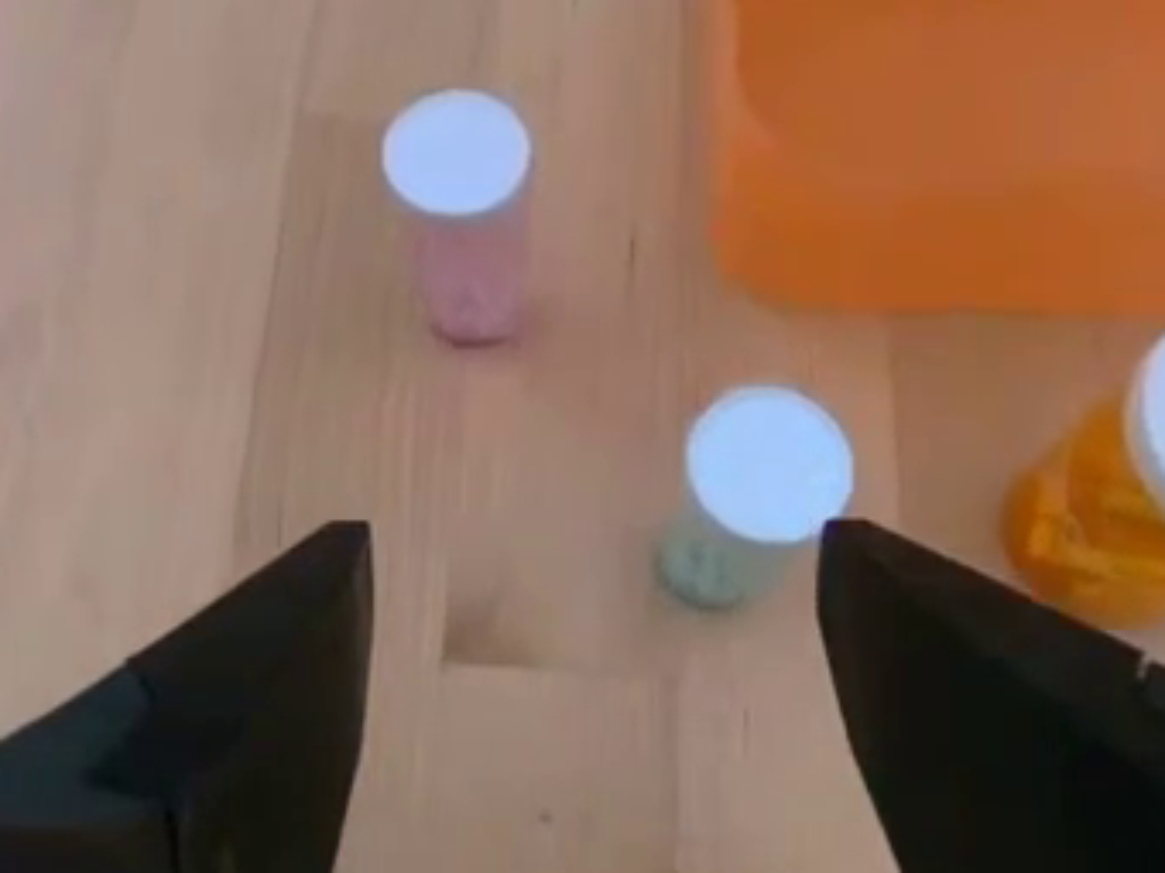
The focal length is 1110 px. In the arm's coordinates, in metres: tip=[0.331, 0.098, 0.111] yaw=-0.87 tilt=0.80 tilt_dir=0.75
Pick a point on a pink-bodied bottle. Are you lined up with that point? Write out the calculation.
Pink-bodied bottle: pixel (454, 145)
Going straight down, the gripper lands at: (595, 741)
Gap right in the picture ~ -0.024 m
Gap up in the picture ~ 0.095 m
Picture right, in the arm's axes = (cos(yaw), sin(yaw)) = (cos(-0.87), sin(-0.87)) = (0.645, -0.764)
Picture up, in the arm's axes = (-sin(yaw), cos(yaw)) = (0.764, 0.645)
Move = gap right * picture right + gap up * picture up = -0.024 * (0.645, -0.764) + 0.095 * (0.764, 0.645) = (0.057, 0.080) m
New position = tip + move = (0.331, 0.098) + (0.057, 0.080) = (0.388, 0.178) m
Length of the move = sqrt(0.057**2 + 0.080**2) = 0.098 m
Lined up (within 0.02 m)? 0.098 >= 0.02, so no
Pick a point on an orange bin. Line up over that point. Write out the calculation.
Orange bin: pixel (1163, 32)
Going straight down, the gripper lands at: (595, 741)
Gap right in the picture ~ 0.150 m
Gap up in the picture ~ 0.175 m
Picture right, in the arm's axes = (cos(yaw), sin(yaw)) = (cos(-0.87), sin(-0.87)) = (0.645, -0.764)
Picture up, in the arm's axes = (-sin(yaw), cos(yaw)) = (0.764, 0.645)
Move = gap right * picture right + gap up * picture up = 0.150 * (0.645, -0.764) + 0.175 * (0.764, 0.645) = (0.230, -0.002) m
New position = tip + move = (0.331, 0.098) + (0.230, -0.002) = (0.561, 0.096) m
Length of the move = sqrt(0.230**2 + (-0.002)**2) = 0.230 m
Lined up to begin with (within 0.02 m)? 0.230 >= 0.02, so no
